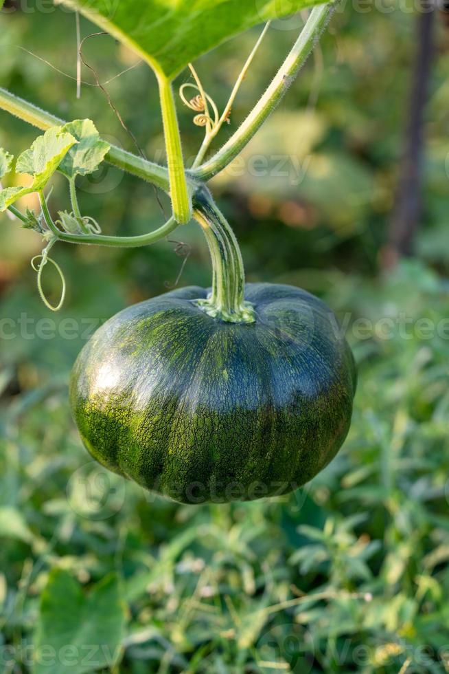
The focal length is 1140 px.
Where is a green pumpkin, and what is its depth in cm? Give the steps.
Pixel: (216, 395)
Edge pixels: (72, 405), (354, 384)
Size in the image = √((354 − 72)² + (405 − 384)²) = 283 px
Actual size ≈ 17.9 cm
Distance = focal length × actual size / size in the image = 1140 × 17.9 / 283 = 72.1 cm
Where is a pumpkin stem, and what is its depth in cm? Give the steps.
Pixel: (222, 263)
Edge pixels: (204, 186), (235, 322)
Size in the image = √((235 − 204)² + (322 − 186)²) = 139 px
Actual size ≈ 9.0 cm
Distance = focal length × actual size / size in the image = 1140 × 9.0 / 139 = 73.8 cm
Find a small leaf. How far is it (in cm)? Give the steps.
Pixel: (45, 155)
Edge pixels: (29, 173), (65, 132)
Size in the image = √((65 − 29)² + (173 − 132)²) = 55 px
Actual size ≈ 3.1 cm
Distance = focal length × actual size / size in the image = 1140 × 3.1 / 55 = 64.3 cm
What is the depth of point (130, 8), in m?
0.556
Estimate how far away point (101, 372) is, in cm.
72.2
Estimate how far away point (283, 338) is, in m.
0.740
